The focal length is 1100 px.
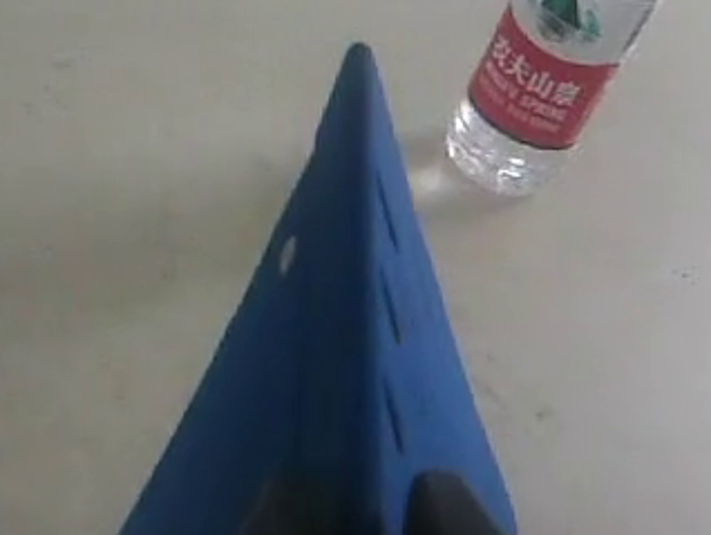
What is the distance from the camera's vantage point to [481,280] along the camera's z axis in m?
0.52

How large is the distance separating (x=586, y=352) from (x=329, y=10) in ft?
0.93

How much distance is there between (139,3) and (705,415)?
371 millimetres

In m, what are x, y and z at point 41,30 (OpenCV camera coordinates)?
(-0.162, -0.122, 0.578)

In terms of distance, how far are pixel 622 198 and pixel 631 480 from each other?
0.20 metres

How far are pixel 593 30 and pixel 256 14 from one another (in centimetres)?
22.9

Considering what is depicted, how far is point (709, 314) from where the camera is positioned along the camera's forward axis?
546 mm

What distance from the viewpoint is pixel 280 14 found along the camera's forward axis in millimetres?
650

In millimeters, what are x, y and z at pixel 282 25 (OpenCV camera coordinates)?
(-42, -139, 643)

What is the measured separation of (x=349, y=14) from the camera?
0.67 m

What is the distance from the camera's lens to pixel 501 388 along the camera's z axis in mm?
474

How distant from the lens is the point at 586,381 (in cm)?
49.0

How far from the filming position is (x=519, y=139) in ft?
1.75

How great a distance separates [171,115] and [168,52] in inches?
2.14

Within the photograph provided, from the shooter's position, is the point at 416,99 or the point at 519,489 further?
the point at 416,99

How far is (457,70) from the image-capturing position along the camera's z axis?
0.66 m

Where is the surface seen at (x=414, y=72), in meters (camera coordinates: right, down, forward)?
(0.034, -0.113, 0.641)

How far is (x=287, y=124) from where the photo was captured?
573mm

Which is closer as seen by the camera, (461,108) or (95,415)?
(95,415)

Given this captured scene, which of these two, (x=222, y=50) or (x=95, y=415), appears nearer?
(x=95, y=415)

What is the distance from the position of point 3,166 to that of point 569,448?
0.28m
